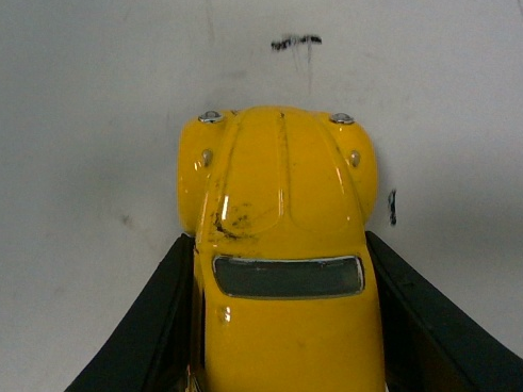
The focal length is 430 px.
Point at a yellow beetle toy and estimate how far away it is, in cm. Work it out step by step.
Location: (279, 212)
Edges: (194, 259), (369, 252)
Span in pixels = sqrt((369 - 194)^2 + (259 - 252)^2) = 175 px
Actual span ≈ 3.5 cm
Distance from the camera = focal length * actual span / span in pixels = 430 * 3.5 / 175 = 8.6 cm
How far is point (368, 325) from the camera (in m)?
0.075
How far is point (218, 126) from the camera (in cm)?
9.6
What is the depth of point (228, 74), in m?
0.117
